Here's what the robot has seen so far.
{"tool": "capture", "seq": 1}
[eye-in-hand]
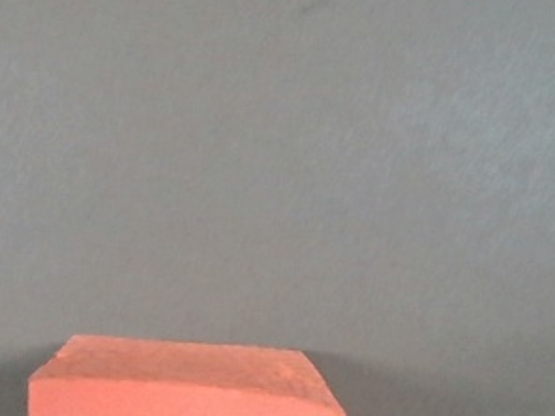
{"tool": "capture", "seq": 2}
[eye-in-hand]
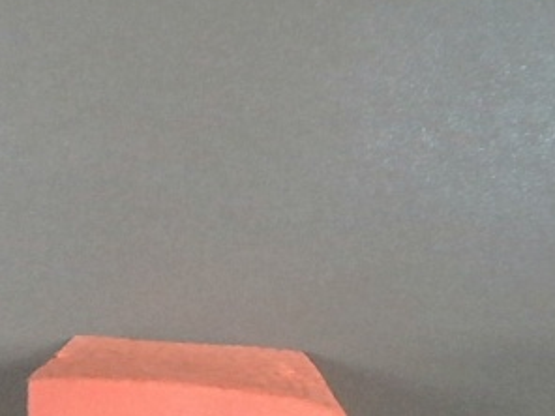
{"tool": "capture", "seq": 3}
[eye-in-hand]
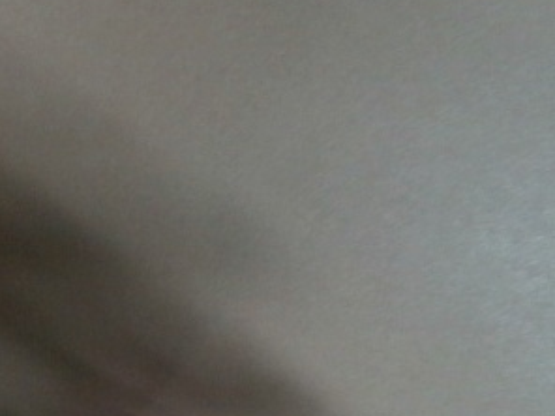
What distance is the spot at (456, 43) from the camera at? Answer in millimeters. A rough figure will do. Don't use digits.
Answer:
Two hundred twelve millimetres.
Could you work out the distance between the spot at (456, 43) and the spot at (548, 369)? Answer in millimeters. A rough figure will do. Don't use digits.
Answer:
Ninety-six millimetres.
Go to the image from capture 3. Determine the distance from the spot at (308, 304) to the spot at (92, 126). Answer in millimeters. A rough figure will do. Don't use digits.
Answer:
Eighty-four millimetres.
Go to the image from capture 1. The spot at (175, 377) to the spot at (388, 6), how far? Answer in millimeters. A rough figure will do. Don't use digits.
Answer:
One hundred thirty-four millimetres.
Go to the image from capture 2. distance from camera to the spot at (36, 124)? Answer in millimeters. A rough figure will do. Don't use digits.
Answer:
One hundred ninety-seven millimetres.
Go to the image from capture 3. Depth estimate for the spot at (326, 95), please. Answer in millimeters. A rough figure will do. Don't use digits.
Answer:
Two hundred fourteen millimetres.
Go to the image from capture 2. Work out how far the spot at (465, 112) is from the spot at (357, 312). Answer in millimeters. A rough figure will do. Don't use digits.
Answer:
Sixty-one millimetres.
